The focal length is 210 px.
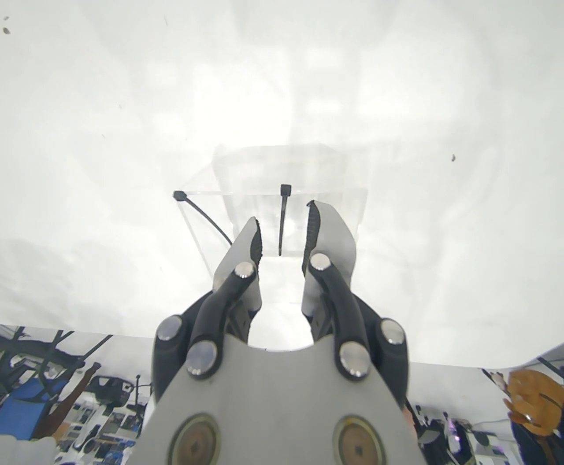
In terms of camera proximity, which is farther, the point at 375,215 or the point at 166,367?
the point at 375,215

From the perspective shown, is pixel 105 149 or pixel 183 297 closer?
pixel 105 149

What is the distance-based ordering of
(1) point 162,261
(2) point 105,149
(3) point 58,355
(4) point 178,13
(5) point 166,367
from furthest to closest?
(3) point 58,355
(1) point 162,261
(2) point 105,149
(4) point 178,13
(5) point 166,367

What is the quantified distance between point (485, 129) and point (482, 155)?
0.049ft

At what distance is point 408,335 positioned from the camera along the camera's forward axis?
9.48 inches

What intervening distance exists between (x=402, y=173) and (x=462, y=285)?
0.138 meters

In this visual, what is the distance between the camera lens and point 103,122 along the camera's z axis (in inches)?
4.65

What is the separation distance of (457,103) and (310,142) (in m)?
0.072

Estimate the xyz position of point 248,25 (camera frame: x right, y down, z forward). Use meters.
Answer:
(-0.016, -0.086, 0.086)

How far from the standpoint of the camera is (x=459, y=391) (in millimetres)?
1948

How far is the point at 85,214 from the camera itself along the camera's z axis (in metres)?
0.168

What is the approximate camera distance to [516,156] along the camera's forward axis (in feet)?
0.357

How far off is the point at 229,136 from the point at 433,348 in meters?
0.337

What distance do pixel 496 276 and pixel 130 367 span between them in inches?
161.66

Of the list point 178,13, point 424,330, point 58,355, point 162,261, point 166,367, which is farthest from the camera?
point 58,355

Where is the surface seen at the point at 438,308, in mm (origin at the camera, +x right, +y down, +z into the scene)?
(157, 89, 205)

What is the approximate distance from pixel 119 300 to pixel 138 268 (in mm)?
95

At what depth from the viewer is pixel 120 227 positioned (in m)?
0.174

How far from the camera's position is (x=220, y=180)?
13.6 centimetres

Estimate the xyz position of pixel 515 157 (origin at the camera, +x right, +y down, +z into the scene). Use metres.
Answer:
(0.126, -0.035, 0.109)

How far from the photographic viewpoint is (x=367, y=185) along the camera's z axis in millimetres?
129

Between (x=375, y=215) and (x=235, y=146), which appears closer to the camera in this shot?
(x=235, y=146)

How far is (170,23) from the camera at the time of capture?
0.287ft
